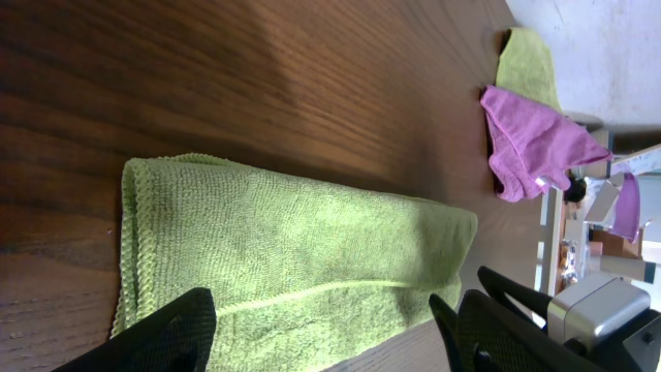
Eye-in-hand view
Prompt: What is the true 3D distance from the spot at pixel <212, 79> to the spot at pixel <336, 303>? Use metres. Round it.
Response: 0.15 metres

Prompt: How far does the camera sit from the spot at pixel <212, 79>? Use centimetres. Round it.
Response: 15 centimetres

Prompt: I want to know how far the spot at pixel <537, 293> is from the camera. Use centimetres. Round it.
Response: 24 centimetres

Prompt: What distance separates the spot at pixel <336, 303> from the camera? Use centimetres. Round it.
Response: 21 centimetres

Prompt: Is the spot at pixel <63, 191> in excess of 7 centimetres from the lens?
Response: yes

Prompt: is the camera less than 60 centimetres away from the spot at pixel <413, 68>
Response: yes

